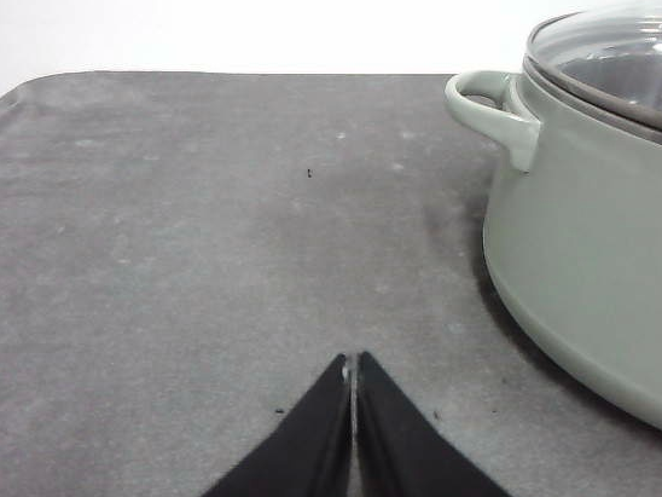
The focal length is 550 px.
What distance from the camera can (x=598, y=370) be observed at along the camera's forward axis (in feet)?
0.77

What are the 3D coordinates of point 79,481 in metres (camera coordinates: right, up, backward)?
(-0.104, -0.097, -0.238)

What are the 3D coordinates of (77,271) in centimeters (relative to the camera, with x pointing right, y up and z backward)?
(-16.0, -1.4, -36.0)

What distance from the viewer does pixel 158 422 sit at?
262mm

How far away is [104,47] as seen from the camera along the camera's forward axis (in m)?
0.70

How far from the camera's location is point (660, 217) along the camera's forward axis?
189 millimetres

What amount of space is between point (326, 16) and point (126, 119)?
0.28 m

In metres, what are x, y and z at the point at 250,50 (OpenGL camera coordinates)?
(-0.103, 0.254, -0.706)

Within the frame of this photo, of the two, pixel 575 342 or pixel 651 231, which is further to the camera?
pixel 575 342

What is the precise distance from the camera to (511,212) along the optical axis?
26.7cm

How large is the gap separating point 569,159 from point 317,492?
0.613 ft

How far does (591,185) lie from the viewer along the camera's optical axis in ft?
0.69

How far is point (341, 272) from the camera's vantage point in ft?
1.17

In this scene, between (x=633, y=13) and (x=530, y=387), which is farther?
(x=633, y=13)

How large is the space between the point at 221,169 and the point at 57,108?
0.841 ft

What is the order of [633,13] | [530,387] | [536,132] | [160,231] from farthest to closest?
1. [160,231]
2. [633,13]
3. [530,387]
4. [536,132]

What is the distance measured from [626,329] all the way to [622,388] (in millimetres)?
31

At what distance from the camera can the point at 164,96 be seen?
0.65 m

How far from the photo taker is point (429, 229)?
397mm

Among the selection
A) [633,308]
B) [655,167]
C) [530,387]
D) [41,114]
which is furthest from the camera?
[41,114]

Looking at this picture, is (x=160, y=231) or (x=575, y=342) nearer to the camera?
(x=575, y=342)

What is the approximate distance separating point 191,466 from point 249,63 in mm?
581

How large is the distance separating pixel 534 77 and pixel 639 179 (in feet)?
0.25
